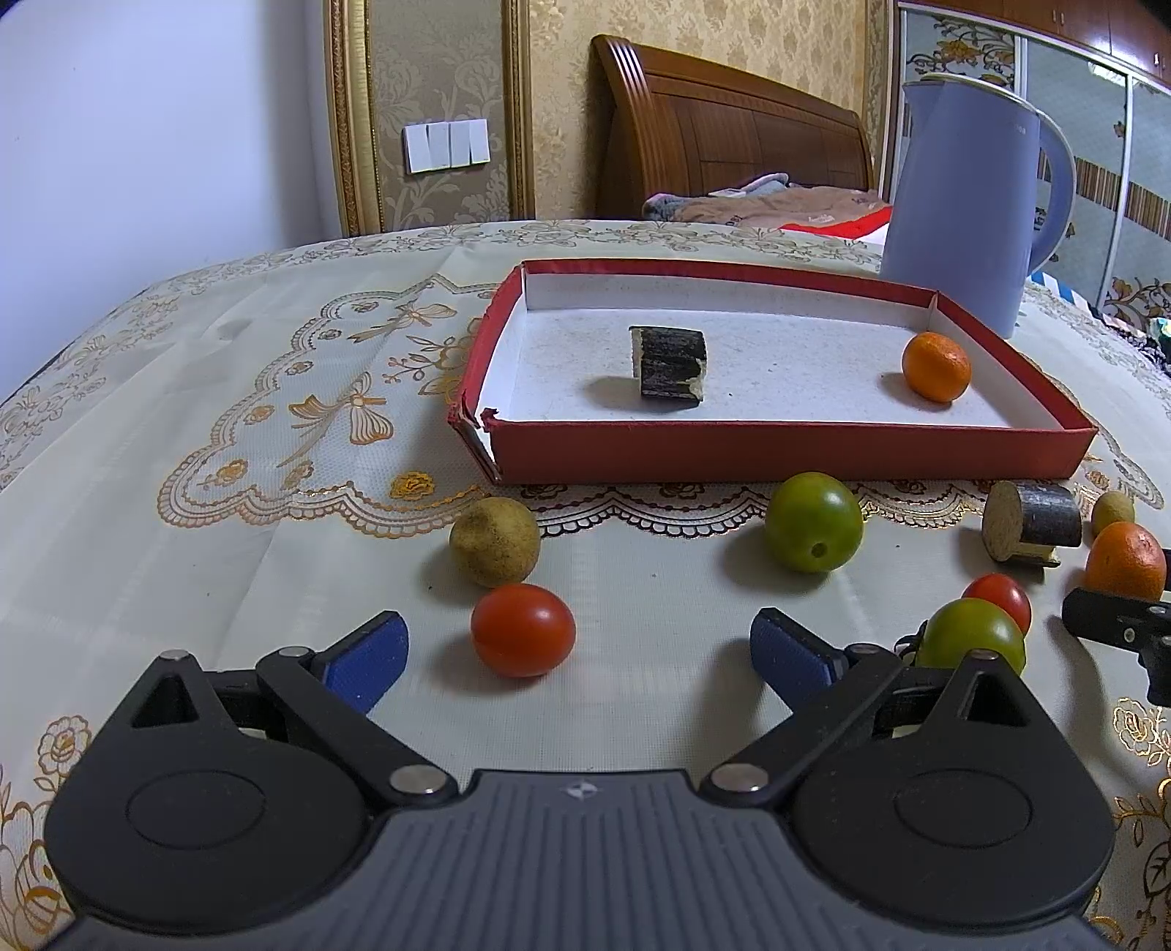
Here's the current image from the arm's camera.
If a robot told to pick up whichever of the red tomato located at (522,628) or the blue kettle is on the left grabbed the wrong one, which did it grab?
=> the blue kettle
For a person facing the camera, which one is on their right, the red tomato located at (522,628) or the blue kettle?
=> the red tomato
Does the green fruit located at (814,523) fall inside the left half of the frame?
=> no
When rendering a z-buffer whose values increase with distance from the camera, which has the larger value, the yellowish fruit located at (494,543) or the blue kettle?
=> the blue kettle
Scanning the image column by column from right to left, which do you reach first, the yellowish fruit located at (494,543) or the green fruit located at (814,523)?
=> the green fruit
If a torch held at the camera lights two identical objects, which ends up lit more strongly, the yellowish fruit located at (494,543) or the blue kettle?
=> the yellowish fruit
